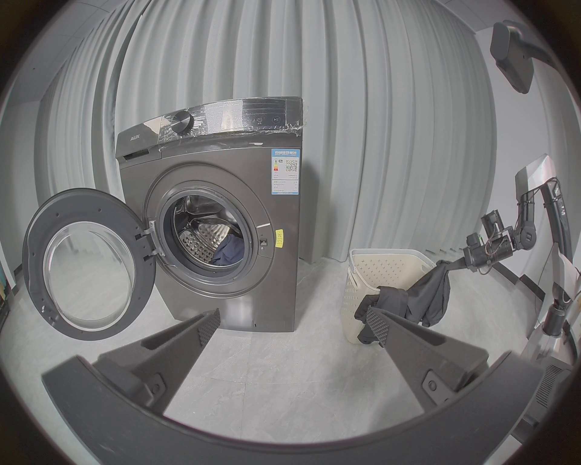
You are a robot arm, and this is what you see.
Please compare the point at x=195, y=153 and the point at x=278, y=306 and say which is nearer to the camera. the point at x=195, y=153
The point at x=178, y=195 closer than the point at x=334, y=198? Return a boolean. true
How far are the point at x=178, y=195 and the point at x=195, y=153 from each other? 131 millimeters
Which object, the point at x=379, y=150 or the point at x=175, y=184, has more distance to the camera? the point at x=379, y=150
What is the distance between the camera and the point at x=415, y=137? 835 millimeters
